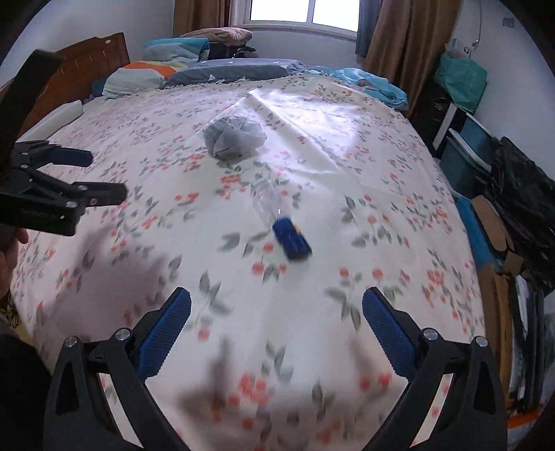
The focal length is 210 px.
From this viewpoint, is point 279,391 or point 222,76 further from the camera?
point 222,76

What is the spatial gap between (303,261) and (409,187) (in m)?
0.26

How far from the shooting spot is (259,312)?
0.17 m

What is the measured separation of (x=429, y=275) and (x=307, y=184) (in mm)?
199

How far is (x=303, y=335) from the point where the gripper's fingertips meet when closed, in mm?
62

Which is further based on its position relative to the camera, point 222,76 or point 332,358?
point 222,76

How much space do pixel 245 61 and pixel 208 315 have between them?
1111mm

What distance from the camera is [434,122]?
3.589 ft

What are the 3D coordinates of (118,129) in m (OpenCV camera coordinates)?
(-0.454, -0.293, 0.446)

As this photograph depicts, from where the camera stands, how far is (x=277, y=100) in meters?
0.55

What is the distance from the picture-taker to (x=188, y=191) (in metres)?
0.27

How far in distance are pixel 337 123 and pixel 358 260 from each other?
38.9 centimetres

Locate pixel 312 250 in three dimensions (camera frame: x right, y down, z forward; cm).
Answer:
(3.8, 2.1, 21.4)

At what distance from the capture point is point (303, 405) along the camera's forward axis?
0.12 meters

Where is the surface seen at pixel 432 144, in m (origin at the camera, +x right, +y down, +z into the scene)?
(1.172, -0.638, 1.178)

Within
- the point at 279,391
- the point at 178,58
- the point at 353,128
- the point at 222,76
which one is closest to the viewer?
the point at 279,391

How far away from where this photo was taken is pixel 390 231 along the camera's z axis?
24.0 centimetres

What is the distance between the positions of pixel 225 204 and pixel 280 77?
71.2 centimetres

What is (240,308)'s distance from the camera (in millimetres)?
171

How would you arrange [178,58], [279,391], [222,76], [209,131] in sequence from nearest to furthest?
[279,391] < [209,131] < [222,76] < [178,58]

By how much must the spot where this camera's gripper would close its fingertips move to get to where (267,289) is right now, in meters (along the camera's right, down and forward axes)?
(-0.007, 0.016, 0.056)

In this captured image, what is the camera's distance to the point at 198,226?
0.23 meters

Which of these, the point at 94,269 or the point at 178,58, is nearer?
the point at 94,269

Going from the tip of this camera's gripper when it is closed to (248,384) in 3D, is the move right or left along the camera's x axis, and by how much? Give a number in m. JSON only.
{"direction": "left", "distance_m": 0.021}

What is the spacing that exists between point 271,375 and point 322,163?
288 mm

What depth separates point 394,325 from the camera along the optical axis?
7.3cm

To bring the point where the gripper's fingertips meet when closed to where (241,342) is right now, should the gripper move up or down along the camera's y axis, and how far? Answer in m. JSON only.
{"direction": "down", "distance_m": 0.054}
